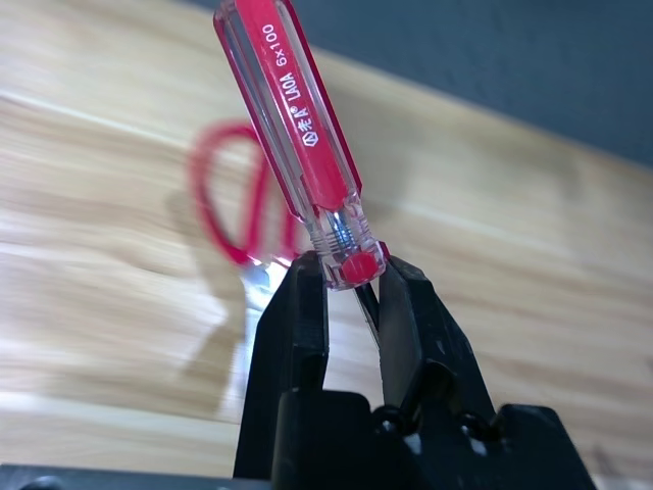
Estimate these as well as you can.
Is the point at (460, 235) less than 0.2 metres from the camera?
no
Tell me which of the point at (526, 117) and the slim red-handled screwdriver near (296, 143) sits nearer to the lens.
the slim red-handled screwdriver near (296, 143)
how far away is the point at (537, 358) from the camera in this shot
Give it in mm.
around 225 millimetres
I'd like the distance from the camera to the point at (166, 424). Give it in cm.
around 17.6 centimetres
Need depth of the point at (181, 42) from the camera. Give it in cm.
around 23.9 centimetres
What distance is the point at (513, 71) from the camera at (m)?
around 0.270 metres
